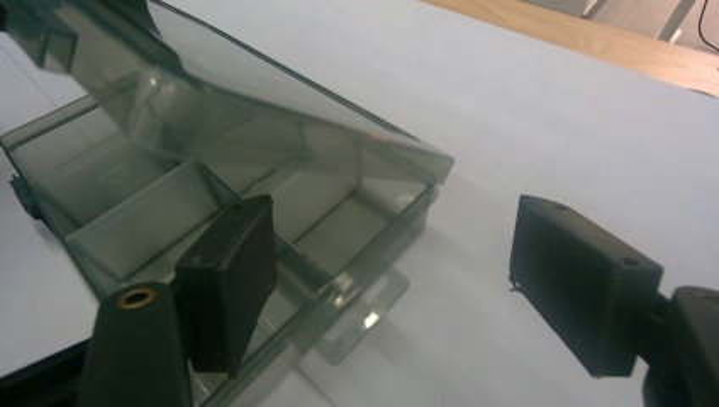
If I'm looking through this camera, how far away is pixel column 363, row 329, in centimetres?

16.5 centimetres.

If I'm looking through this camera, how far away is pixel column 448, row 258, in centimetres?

18.4 centimetres.

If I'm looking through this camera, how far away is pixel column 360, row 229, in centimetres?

19.6 centimetres.

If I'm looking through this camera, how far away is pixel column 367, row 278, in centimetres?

17.5 centimetres.

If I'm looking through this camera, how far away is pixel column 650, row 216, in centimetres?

19.3 centimetres.

